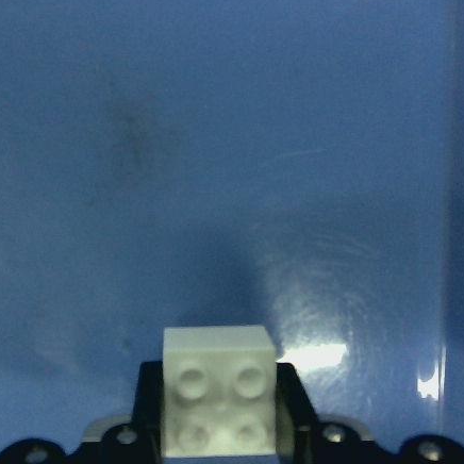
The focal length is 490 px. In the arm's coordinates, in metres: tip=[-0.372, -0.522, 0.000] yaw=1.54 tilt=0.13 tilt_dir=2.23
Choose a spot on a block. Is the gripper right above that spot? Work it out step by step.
Block: pixel (217, 367)
Where the gripper would land: (221, 387)
Offset right in the picture ≈ -0.004 m
Offset up in the picture ≈ 0.014 m
Picture right, in the arm's axes = (cos(yaw), sin(yaw)) = (cos(1.54), sin(1.54)) = (0.031, 1.000)
Picture up, in the arm's axes = (-sin(yaw), cos(yaw)) = (-1.000, 0.031)
Move = offset right × picture right + offset up × picture up = -0.004 × (0.031, 1.000) + 0.014 × (-1.000, 0.031) = (-0.014, -0.004) m
New position = tip + move = (-0.372, -0.522) + (-0.014, -0.004) = (-0.386, -0.526) m
Distance to move = √((-0.014)² + (-0.004)²) = 0.015 m
Lined up (within 0.02 m)? 0.015 < 0.02, so yes
